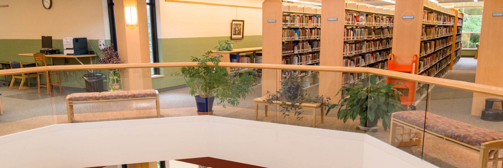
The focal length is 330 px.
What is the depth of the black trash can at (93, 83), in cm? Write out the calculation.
Edge pixels: (82, 77), (105, 77)
True size: about 31.0 cm
Apparent size = 105 - 82 = 23 px
Depth = focal length * true size / apparent size = 330 * 31.0 / 23 = 444.8 cm
